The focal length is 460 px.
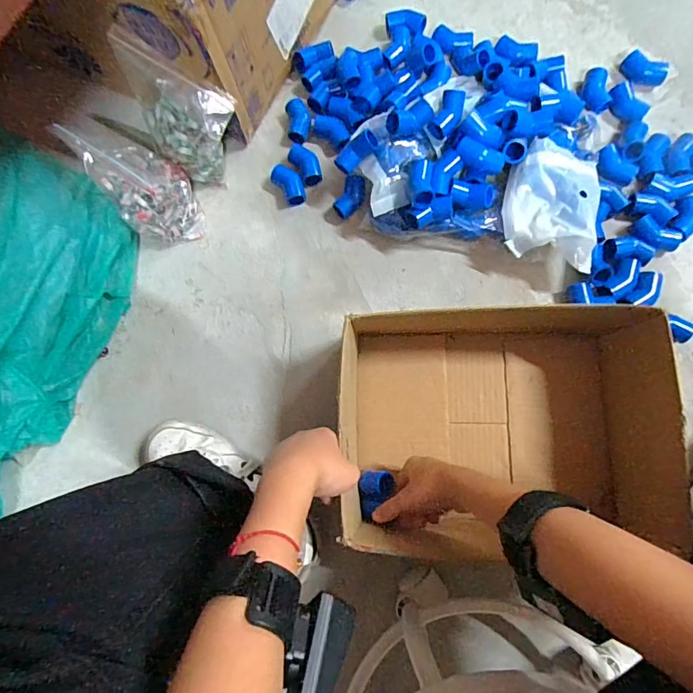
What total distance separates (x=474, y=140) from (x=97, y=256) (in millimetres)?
459

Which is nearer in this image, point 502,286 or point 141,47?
point 141,47

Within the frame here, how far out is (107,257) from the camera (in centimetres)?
55.9

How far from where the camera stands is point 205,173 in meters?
0.586

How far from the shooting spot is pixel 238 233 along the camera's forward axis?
1.946ft

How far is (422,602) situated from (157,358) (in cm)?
42.2

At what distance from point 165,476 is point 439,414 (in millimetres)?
305

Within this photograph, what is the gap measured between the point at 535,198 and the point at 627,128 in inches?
6.89

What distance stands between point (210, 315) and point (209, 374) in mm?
75

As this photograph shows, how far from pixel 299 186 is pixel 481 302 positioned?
0.270 meters

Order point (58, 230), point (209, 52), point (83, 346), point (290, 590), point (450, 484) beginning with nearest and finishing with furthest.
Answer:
point (290, 590)
point (450, 484)
point (209, 52)
point (58, 230)
point (83, 346)

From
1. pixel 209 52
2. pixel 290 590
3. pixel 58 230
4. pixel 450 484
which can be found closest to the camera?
pixel 290 590

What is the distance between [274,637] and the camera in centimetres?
24.3

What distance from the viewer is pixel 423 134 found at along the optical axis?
53.7 centimetres

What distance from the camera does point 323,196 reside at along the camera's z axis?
594mm

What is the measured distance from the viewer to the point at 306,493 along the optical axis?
0.319 meters

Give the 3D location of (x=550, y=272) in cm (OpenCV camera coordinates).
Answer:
(25.0, -9.0, 56.1)

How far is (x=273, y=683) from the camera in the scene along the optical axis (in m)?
0.232

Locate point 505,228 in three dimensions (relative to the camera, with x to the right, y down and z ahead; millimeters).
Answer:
(181, -135, 524)

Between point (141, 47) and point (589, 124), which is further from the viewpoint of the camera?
point (589, 124)

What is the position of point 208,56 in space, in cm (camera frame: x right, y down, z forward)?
(-13.7, -28.8, 45.6)

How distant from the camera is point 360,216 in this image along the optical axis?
0.582 m
